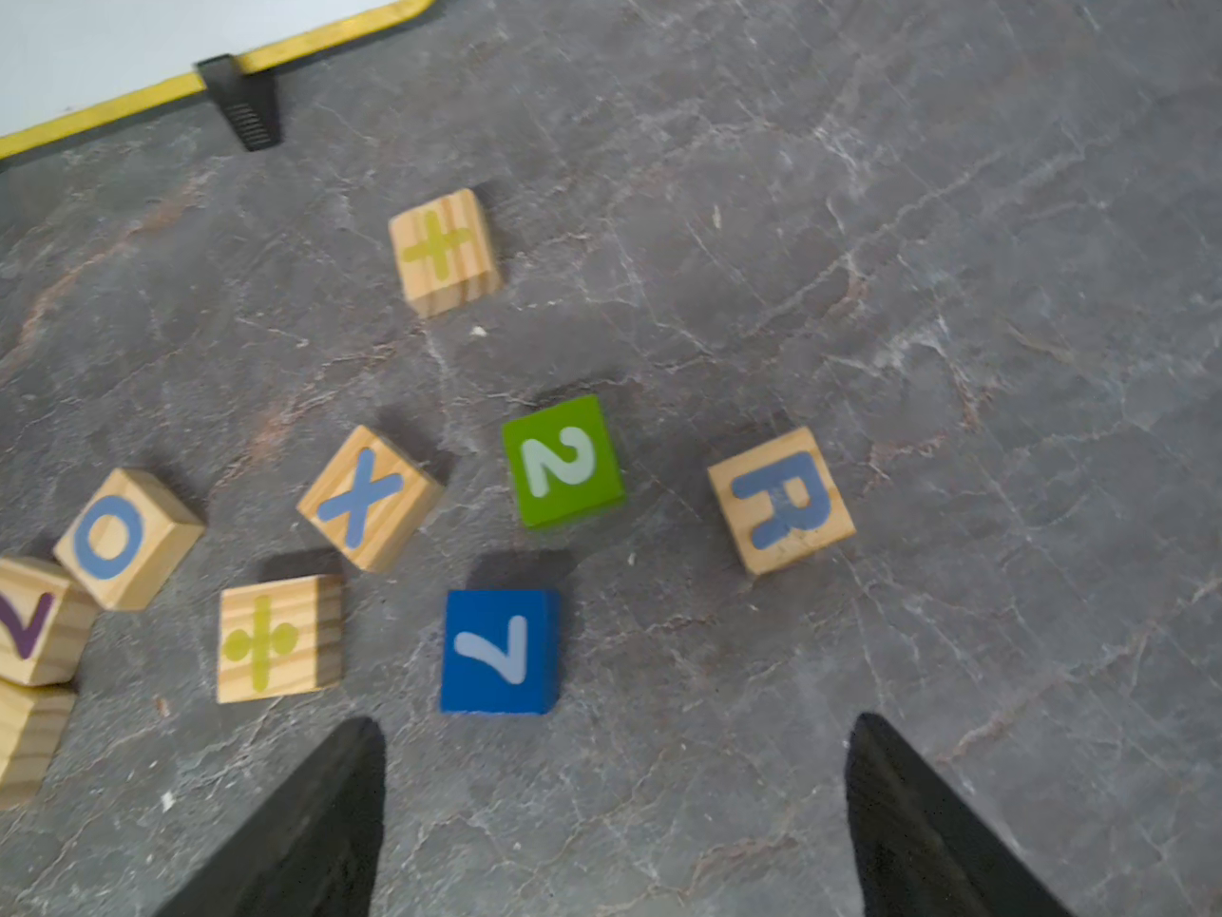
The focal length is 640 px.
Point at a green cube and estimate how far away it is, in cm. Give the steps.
Pixel: (558, 443)
Endpoints: (545, 409), (577, 516)
Size in pixels = √((577 − 545)² + (516 − 409)²) = 112 px
True size ≈ 3.0 cm
Depth = focal length × true size ÷ size in pixels = 640 × 3.0 ÷ 112 = 17.1 cm
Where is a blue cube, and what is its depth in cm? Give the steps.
Pixel: (501, 625)
Endpoints: (444, 652), (557, 653)
Size in pixels = √((557 − 444)² + (653 − 652)²) = 113 px
True size ≈ 3.1 cm
Depth = focal length × true size ÷ size in pixels = 640 × 3.1 ÷ 113 = 17.6 cm
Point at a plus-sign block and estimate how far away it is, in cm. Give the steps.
Pixel: (437, 234)
Endpoints: (426, 204), (461, 303)
Size in pixels = √((461 − 426)² + (303 − 204)²) = 105 px
True size ≈ 3.3 cm
Depth = focal length × true size ÷ size in pixels = 640 × 3.3 ÷ 105 = 20.1 cm
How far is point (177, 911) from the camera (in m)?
0.062
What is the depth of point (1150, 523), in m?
0.171
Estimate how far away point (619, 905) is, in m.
0.166
